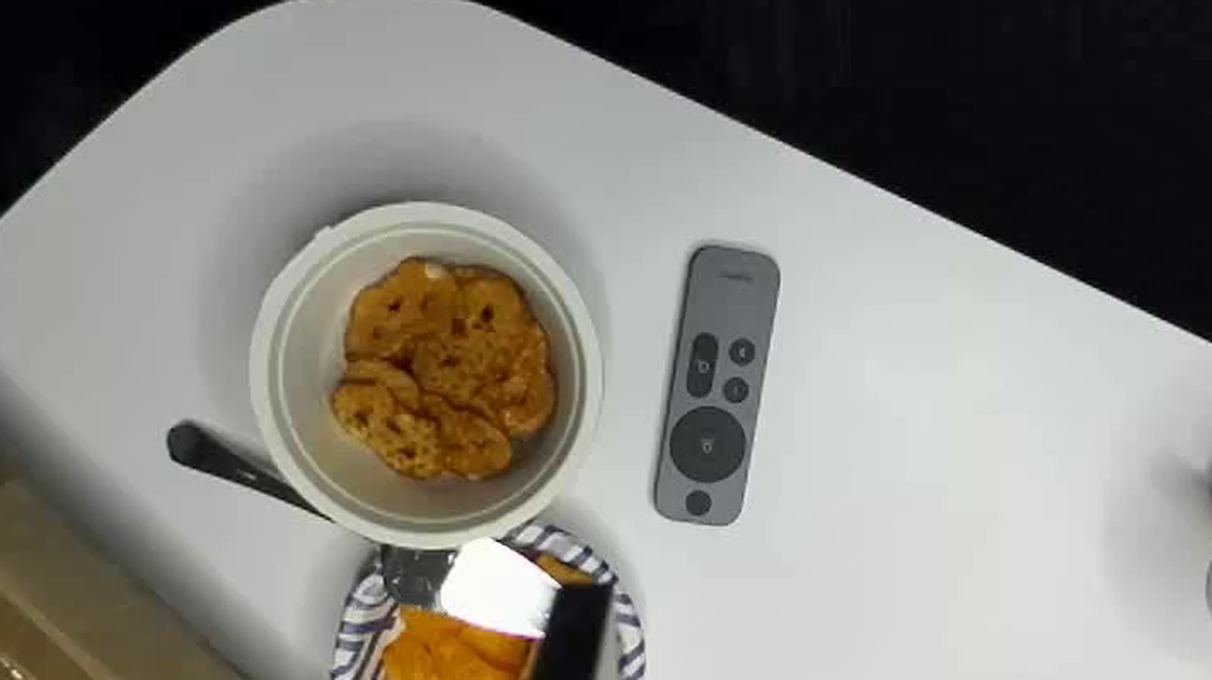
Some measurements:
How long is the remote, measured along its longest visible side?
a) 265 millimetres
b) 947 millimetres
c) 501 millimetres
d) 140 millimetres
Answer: d
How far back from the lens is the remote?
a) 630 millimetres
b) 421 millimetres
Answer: a
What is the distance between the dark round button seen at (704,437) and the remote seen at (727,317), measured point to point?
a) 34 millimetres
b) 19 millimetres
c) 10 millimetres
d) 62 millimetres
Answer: d
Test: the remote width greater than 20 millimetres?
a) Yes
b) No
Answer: a
